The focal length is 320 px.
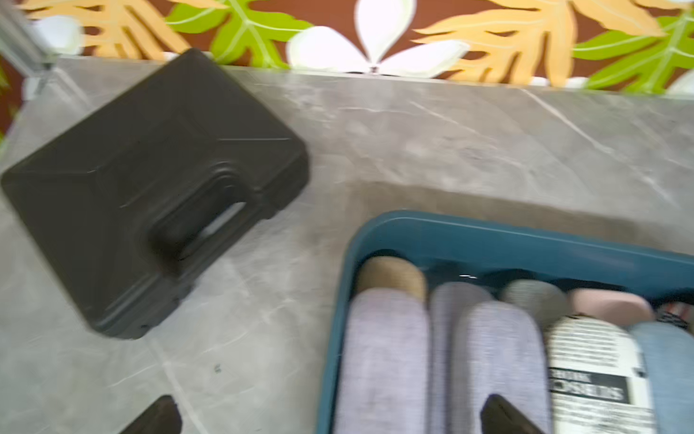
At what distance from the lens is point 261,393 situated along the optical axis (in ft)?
0.880

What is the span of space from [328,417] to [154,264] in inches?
6.74

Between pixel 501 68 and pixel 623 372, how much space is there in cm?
35.6

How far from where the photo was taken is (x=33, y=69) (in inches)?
16.97

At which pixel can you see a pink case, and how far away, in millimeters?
(608, 304), 284 millimeters

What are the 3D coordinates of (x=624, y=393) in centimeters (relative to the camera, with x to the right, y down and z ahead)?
(17.9, 10.8, 21.3)

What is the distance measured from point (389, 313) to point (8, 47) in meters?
0.577

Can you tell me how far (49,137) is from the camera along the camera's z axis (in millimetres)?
364

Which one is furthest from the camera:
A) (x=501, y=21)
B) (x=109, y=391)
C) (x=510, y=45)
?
(x=510, y=45)

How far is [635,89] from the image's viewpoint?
0.456m

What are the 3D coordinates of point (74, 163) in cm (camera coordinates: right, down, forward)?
(-24.7, -4.5, 27.6)

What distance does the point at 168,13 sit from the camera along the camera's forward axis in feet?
1.287

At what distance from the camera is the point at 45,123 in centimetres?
37.3

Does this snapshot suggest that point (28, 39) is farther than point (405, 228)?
Yes

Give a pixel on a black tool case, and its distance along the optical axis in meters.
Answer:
(150, 189), 0.269 meters

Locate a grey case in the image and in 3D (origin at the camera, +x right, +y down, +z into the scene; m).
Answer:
(535, 293), at (0.159, 0.062, 0.279)

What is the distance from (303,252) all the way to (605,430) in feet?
0.840

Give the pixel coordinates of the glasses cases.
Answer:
(383, 386)

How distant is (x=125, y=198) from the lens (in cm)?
26.4

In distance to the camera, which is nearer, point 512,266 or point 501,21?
point 512,266

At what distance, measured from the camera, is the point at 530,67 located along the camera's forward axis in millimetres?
438
